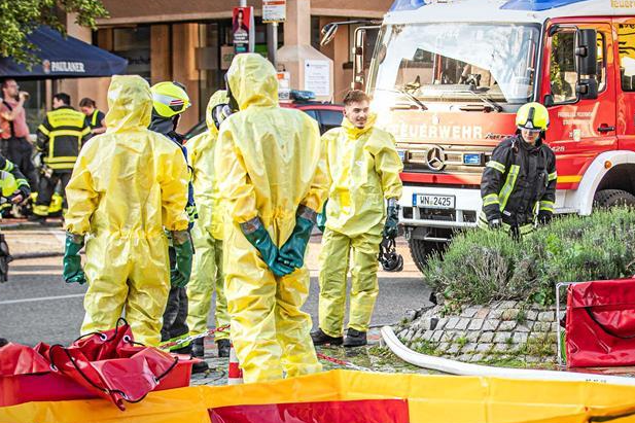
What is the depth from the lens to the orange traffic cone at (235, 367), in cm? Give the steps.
Edges: (230, 345), (230, 384)
Real size across the line of sight ≈ 22.5 cm
Apparent size = 384 − 345 = 39 px
Focal length ≈ 1720 px
Depth = focal length × real size ÷ apparent size = 1720 × 22.5 ÷ 39 = 992.3 cm
